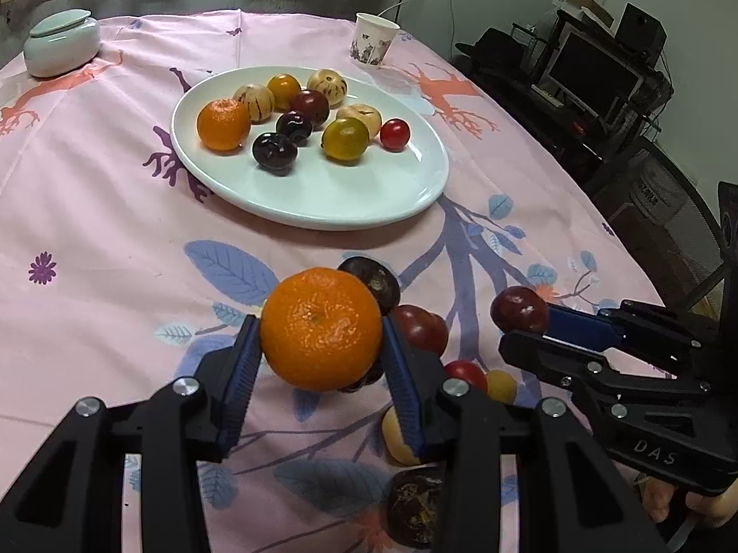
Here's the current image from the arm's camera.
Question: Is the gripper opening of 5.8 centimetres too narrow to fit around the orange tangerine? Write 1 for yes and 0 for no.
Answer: 0

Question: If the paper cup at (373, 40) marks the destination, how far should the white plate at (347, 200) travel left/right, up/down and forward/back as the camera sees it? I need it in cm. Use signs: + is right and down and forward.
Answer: (+6.2, -27.6, +18.9)

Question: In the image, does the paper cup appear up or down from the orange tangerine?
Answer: up

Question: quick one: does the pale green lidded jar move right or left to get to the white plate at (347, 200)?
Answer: right

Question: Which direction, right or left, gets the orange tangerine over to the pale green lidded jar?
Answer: left

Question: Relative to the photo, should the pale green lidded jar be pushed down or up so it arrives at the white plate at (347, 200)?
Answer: down

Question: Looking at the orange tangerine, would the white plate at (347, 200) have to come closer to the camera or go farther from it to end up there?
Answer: closer

